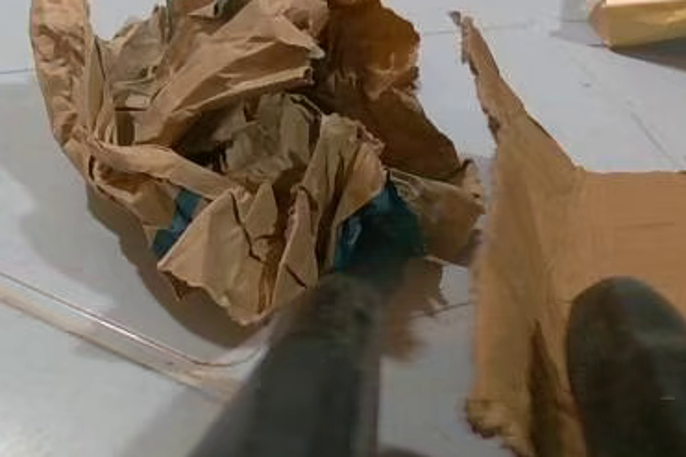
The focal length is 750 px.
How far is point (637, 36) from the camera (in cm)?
23.7
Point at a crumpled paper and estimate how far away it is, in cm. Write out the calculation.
Pixel: (233, 124)
Edges: (72, 165), (418, 64)
Size in pixels = sqrt((418 - 72)^2 + (165 - 64)^2) = 360 px
Real size: about 6.8 cm
Distance = focal length * real size / size in pixels = 750 * 6.8 / 360 = 14.2 cm
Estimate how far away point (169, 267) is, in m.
0.108
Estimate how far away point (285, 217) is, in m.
0.125
